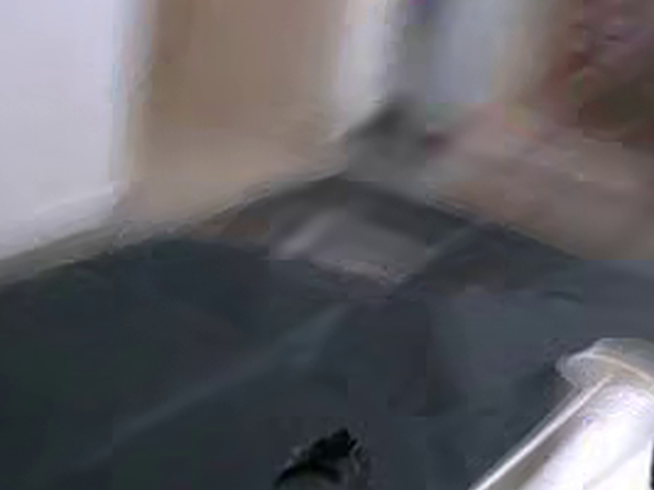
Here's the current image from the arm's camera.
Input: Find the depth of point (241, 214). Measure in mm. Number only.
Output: 763
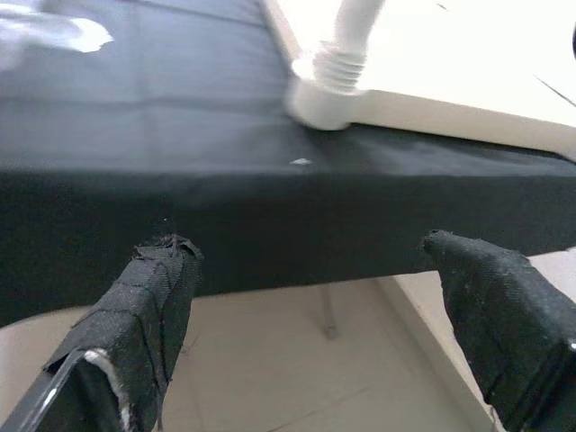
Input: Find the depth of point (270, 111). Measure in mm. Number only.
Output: 249
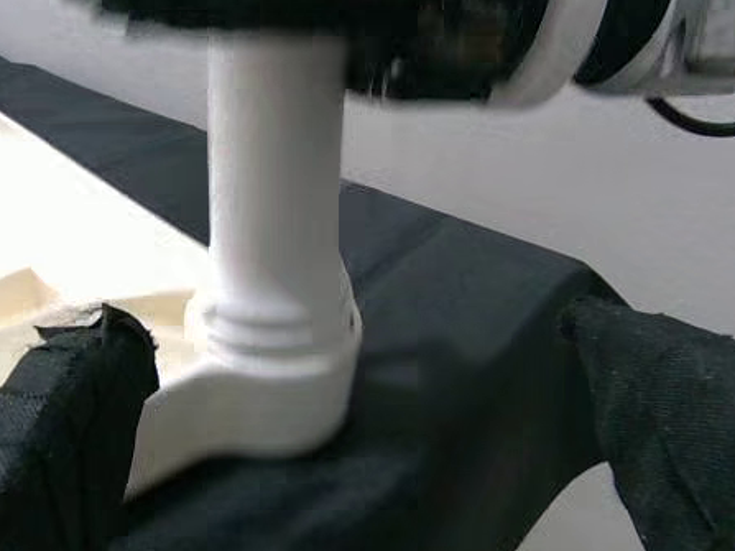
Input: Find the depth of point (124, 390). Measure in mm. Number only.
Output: 88
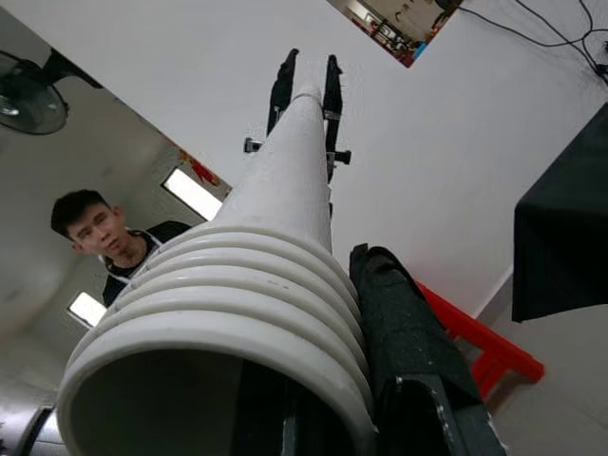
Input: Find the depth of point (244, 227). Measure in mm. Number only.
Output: 72
